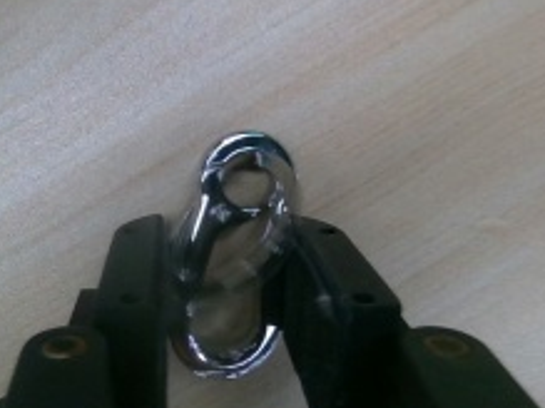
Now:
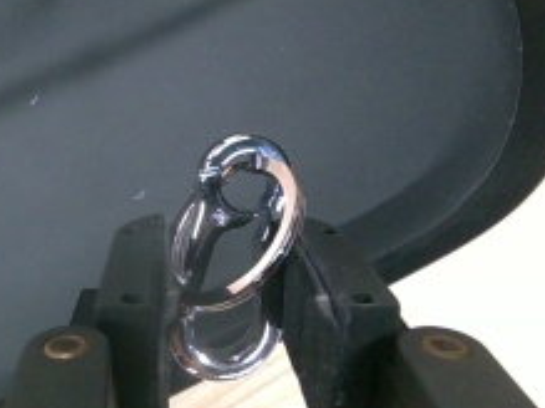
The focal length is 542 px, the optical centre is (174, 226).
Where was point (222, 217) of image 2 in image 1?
moved
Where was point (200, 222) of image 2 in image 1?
moved
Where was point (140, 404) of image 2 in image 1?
on the gripper
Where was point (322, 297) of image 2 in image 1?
on the gripper
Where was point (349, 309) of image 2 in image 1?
on the gripper
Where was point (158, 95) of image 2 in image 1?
out of view
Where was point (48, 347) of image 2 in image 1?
on the gripper
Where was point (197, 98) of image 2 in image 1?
out of view
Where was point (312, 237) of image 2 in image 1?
on the gripper
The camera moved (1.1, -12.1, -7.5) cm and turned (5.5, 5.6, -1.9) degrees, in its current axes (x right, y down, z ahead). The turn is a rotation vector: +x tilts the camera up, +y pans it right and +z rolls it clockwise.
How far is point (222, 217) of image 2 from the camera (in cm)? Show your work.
Match in image 1: it moved, so can't triangulate
Depth ≈ 10.1 cm
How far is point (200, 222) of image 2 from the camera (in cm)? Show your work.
Match in image 1: it moved, so can't triangulate
Depth ≈ 10.2 cm
